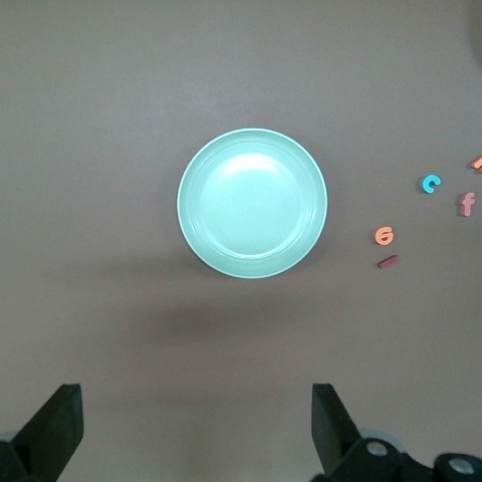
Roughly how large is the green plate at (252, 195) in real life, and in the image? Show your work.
True size ≈ 19.7 cm
Opposite edges: (252, 129), (252, 277)
Size in the image = 277 - 129 = 148 px
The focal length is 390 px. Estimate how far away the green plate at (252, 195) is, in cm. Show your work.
Depth = focal length · true size / size in the image = 390 · 19.7 / 148 = 51.9 cm
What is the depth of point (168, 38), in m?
0.50
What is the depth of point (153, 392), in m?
0.58
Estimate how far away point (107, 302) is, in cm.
55.8
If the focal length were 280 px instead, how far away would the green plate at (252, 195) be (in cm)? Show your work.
Depth = focal length · true size / size in the image = 280 · 19.7 / 148 = 37.3 cm
